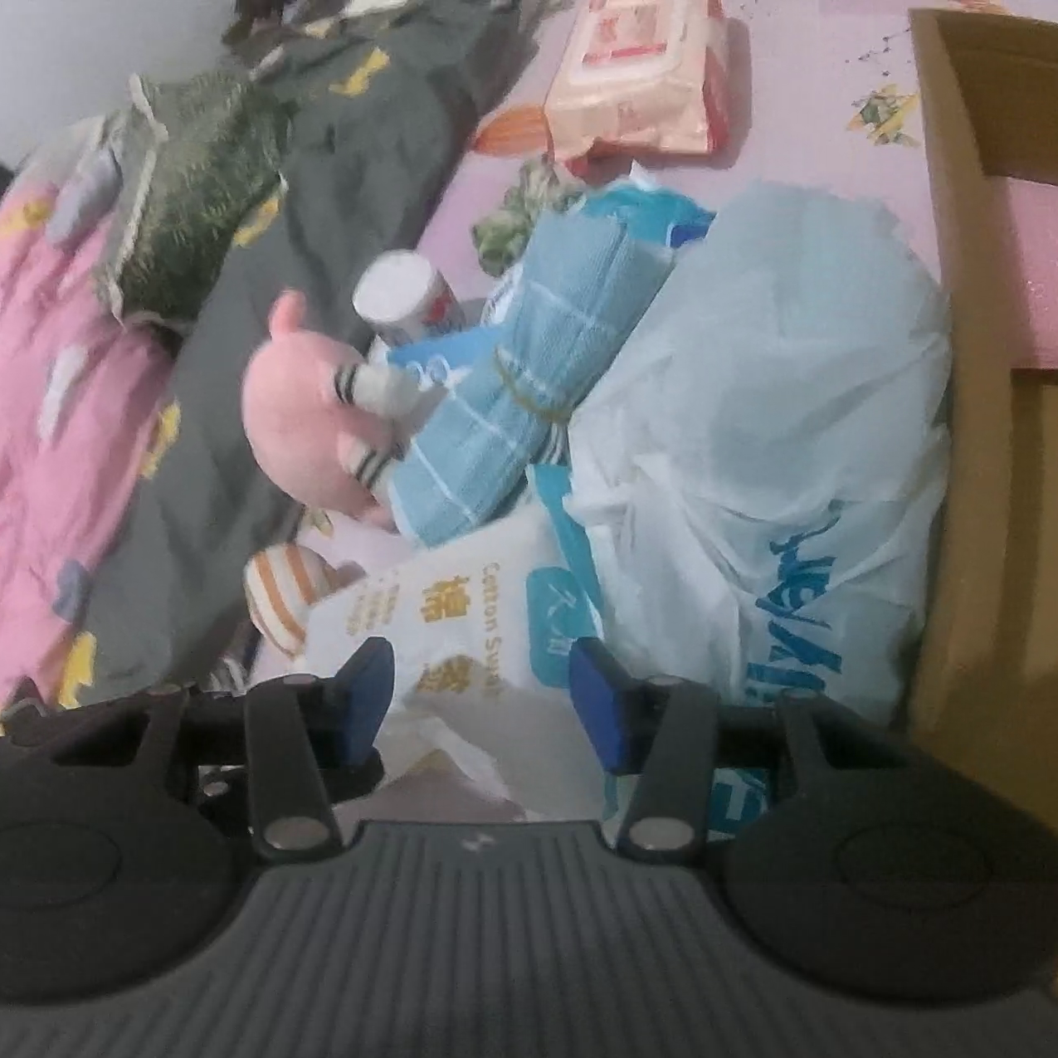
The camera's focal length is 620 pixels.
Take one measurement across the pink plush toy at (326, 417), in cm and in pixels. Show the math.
True size ~ 8.6 cm
Edges: (304, 504), (346, 345)
Apparent size = sqrt((346 - 304)**2 + (504 - 345)**2) = 164 px
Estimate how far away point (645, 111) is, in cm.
30.6
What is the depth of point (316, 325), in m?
0.39
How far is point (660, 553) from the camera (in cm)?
15.0
